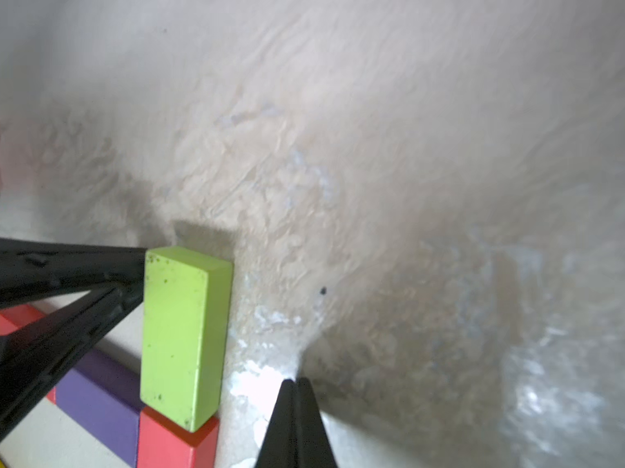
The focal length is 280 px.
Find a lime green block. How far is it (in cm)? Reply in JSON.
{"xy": [182, 339], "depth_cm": 10.1}
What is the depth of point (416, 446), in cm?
8.6
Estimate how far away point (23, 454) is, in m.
0.199
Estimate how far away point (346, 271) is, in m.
0.089
